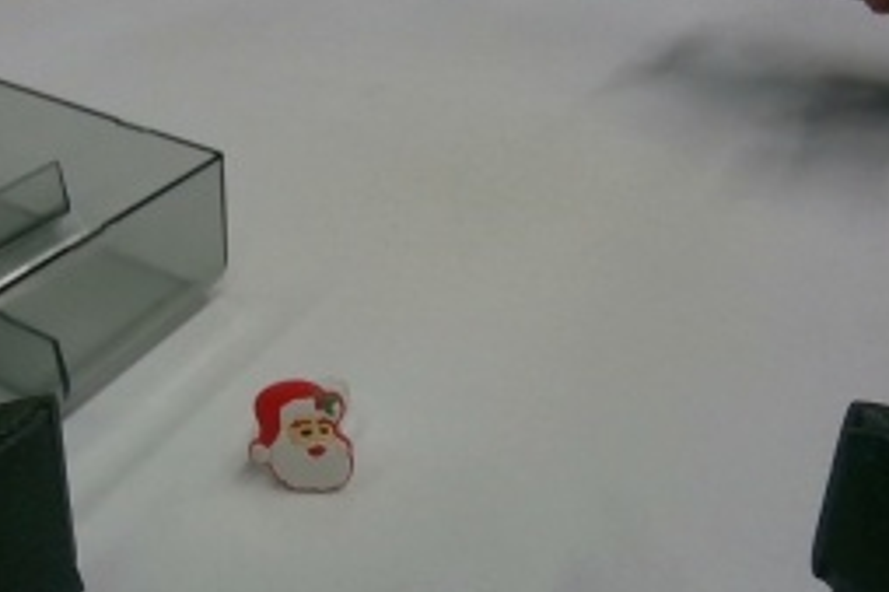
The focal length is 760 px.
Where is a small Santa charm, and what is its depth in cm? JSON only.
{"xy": [302, 446], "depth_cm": 16.6}
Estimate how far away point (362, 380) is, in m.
0.203
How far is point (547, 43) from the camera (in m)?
0.404
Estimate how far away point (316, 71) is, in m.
0.354
